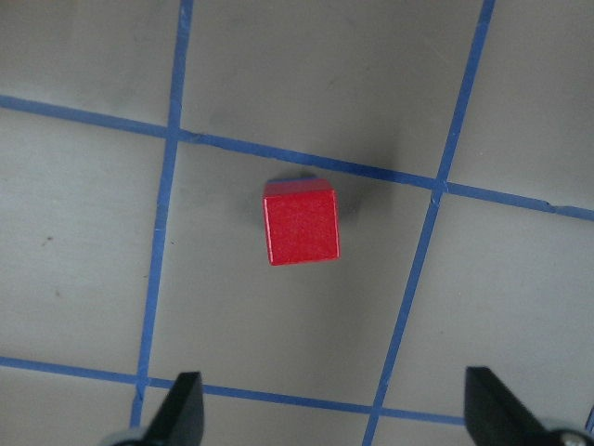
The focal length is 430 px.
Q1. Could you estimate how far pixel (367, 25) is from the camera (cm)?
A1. 34.9 cm

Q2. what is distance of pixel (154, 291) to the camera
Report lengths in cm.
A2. 39.9 cm

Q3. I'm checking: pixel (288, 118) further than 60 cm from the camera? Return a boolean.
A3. false

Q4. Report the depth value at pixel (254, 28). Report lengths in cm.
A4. 34.5 cm

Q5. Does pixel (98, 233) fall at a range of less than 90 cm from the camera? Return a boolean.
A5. true

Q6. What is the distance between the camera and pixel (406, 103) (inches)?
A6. 14.5 in

